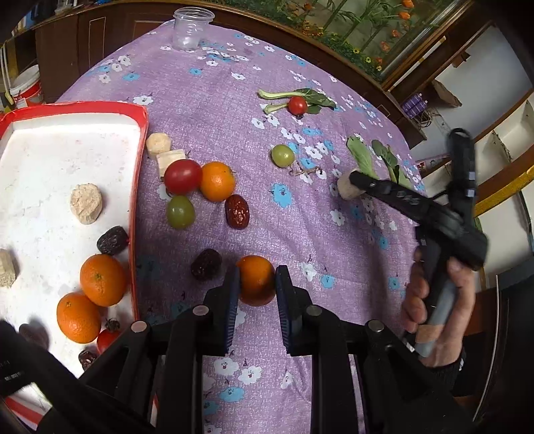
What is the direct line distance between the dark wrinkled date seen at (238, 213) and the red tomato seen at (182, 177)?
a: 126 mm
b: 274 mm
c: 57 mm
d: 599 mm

c

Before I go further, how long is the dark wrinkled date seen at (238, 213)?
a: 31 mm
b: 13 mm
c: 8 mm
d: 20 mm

a

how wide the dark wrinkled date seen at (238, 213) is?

21 mm

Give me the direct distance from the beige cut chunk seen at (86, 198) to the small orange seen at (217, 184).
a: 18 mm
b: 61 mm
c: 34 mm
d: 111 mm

d

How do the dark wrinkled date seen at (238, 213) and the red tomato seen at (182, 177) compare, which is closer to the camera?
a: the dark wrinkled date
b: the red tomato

b

